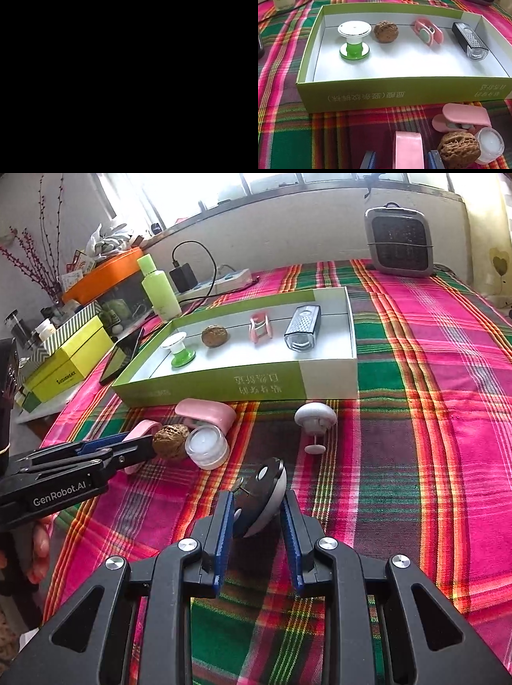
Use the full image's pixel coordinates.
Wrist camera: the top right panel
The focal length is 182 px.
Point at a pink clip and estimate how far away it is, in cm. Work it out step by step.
Pixel: (408, 168)
Opposite edges: (392, 167), (424, 168)
Size in the image = sqrt((424 - 392)^2 + (168 - 167)^2) = 32 px
Physical size ≈ 1.9 cm
Depth = focal length * physical size / size in the image = 182 * 1.9 / 32 = 10.8 cm
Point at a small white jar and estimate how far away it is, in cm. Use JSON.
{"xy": [490, 145], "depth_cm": 12.9}
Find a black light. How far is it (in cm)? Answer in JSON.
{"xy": [470, 41], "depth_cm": 20.4}
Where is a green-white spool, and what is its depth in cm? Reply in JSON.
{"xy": [353, 39], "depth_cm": 16.5}
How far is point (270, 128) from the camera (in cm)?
12.6
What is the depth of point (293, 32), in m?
0.206
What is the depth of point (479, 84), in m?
0.151
